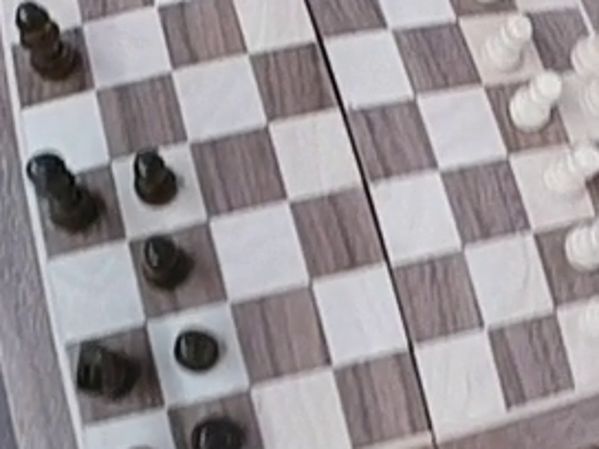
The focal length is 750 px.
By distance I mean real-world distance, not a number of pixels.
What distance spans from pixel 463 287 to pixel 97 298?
0.131 metres

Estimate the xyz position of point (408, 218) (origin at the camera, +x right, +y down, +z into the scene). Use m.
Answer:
(0.040, -0.002, 0.273)

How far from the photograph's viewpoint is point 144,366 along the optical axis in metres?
0.250

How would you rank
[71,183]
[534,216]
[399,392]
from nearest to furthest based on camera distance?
[71,183] < [399,392] < [534,216]

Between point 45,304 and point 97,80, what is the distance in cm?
8.8

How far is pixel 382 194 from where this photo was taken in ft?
0.898

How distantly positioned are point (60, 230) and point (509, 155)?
17.1 cm

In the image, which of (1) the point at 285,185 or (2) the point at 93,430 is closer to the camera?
(2) the point at 93,430

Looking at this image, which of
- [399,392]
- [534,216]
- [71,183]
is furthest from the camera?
[534,216]

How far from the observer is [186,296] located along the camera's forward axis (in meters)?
0.258

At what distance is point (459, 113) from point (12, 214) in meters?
0.173

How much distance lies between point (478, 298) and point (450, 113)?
0.072 m

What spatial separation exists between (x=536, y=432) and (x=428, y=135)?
117mm

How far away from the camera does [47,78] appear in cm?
27.4

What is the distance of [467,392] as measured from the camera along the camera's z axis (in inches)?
10.15

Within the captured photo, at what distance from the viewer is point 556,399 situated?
0.855 ft

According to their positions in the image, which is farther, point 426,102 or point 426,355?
point 426,102

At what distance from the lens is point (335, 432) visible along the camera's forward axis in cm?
25.0

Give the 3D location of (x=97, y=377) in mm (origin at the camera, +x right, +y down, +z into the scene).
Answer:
(-60, 45, 215)

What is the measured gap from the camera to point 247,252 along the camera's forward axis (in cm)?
26.4

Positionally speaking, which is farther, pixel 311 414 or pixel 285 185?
pixel 285 185

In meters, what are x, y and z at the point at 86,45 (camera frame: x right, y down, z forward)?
(-0.081, -0.072, 0.280)

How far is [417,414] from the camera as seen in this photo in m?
0.254
